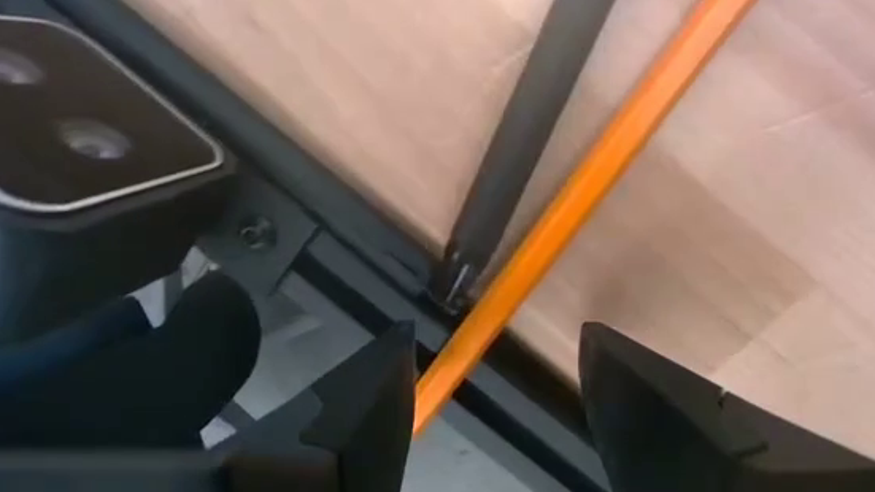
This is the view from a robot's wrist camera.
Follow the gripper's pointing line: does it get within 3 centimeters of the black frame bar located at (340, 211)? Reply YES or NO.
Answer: NO.
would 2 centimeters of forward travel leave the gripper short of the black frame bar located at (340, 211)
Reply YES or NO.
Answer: NO.
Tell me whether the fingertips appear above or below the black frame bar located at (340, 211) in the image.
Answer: Below.
